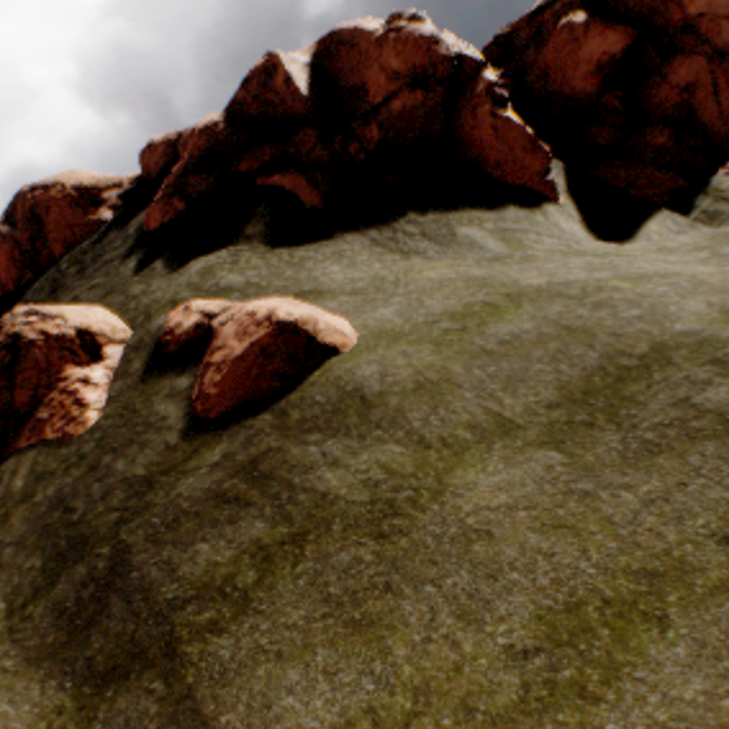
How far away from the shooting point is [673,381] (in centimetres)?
1236

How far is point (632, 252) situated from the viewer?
20.1 m

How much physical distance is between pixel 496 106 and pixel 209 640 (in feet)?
59.2

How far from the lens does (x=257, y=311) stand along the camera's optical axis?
1516 centimetres

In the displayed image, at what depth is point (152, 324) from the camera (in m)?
18.4

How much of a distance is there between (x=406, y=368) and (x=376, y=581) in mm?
4537

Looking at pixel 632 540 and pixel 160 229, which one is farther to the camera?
pixel 160 229

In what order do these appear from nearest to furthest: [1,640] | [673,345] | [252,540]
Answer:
1. [252,540]
2. [1,640]
3. [673,345]

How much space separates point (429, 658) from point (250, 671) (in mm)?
2070

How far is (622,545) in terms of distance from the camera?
31.9 feet

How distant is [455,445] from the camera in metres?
11.8

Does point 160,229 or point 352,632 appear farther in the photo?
point 160,229

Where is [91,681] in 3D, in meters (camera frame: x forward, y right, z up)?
(9.95, -3.44, -4.01)

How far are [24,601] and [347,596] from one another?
5724 mm

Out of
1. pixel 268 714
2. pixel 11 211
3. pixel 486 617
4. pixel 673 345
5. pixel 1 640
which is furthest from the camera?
pixel 11 211

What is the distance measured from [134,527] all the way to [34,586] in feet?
6.42

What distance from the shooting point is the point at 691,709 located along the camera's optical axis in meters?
7.59

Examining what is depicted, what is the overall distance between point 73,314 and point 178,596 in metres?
10.4

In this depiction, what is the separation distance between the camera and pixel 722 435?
36.6 ft

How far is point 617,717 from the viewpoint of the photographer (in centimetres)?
768

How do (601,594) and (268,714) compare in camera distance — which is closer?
(268,714)

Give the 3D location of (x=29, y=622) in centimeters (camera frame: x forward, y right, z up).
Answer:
(1170, -489, -380)

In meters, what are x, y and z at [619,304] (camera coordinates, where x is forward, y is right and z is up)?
(14.79, 4.55, 0.99)
